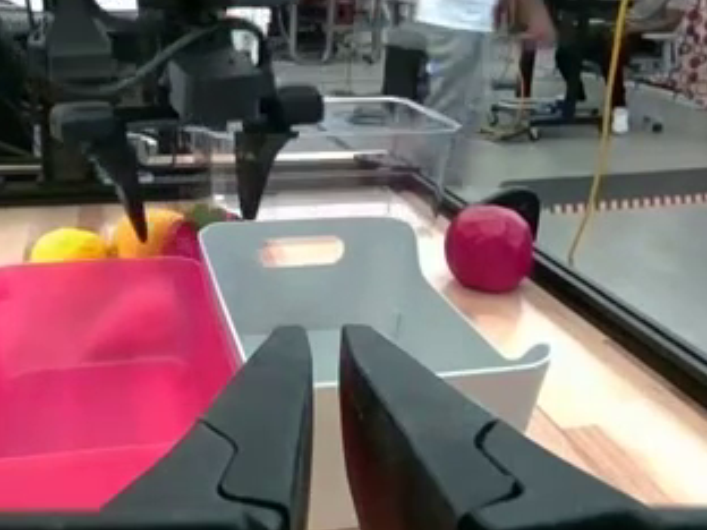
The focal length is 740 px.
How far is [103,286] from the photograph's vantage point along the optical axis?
0.416m

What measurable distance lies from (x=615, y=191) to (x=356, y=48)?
1.966 meters

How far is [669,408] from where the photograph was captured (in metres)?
0.451

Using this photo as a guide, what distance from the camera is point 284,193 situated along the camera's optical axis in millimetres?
780

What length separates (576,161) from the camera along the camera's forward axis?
13.774 ft

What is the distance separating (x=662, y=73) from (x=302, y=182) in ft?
20.371

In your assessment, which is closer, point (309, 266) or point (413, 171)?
point (309, 266)

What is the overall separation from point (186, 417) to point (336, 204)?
40.2 cm

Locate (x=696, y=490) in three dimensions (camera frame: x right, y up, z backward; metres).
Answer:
(0.164, -0.109, -0.386)

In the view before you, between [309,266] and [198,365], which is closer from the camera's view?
[198,365]

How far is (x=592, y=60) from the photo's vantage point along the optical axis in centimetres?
484.1

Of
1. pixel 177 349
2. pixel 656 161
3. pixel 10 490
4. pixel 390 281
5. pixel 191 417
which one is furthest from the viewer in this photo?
pixel 656 161

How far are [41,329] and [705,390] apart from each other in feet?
1.266

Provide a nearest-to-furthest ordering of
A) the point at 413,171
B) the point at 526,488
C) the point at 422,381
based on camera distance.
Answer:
the point at 526,488
the point at 422,381
the point at 413,171

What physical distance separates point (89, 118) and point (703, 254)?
3.175 metres

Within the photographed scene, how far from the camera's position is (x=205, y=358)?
39.6cm

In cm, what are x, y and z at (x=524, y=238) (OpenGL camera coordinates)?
(12.5, 2.0, -57.3)

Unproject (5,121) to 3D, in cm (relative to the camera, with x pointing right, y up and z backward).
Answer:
(-44.8, 18.5, -89.1)

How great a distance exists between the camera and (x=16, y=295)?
1.311 ft

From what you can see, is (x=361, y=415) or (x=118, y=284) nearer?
(x=361, y=415)

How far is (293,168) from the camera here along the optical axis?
0.800 metres

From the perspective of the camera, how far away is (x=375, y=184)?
2.677ft

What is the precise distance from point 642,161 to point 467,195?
4.021 m
